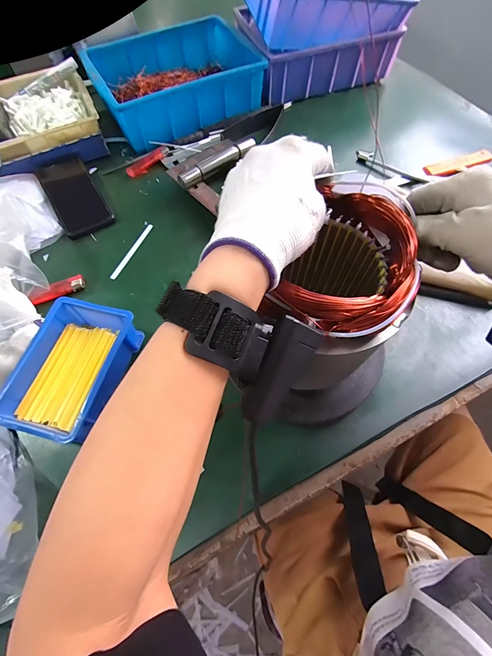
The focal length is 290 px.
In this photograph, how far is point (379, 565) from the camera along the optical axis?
1.192 ft

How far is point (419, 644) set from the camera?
178mm

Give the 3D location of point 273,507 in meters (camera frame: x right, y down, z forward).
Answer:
(0.028, 0.185, 0.302)

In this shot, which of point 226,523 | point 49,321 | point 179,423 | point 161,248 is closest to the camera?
point 179,423

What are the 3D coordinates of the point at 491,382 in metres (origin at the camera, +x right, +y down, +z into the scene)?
(0.296, 0.066, 0.355)

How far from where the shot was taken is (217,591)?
889mm

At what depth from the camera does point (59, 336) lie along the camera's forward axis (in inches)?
13.75

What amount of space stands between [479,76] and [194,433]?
1412mm

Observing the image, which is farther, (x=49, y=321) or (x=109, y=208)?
(x=109, y=208)

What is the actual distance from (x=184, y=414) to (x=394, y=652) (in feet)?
0.702

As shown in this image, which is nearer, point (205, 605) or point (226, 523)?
point (226, 523)

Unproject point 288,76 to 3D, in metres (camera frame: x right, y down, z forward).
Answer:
(0.083, -0.487, 0.569)

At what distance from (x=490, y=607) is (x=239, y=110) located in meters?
0.740

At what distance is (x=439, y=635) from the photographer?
0.573ft

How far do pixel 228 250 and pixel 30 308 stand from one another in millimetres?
349

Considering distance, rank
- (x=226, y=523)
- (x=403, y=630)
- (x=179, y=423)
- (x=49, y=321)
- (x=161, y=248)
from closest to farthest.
1. (x=179, y=423)
2. (x=403, y=630)
3. (x=226, y=523)
4. (x=49, y=321)
5. (x=161, y=248)

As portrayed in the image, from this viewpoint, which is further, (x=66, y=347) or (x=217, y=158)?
(x=217, y=158)

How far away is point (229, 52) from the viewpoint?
625mm

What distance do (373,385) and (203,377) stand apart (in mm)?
261

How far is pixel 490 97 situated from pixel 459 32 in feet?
0.745

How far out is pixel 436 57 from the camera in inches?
39.52

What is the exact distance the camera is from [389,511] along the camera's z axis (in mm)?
475

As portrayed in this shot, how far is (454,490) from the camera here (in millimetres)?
464
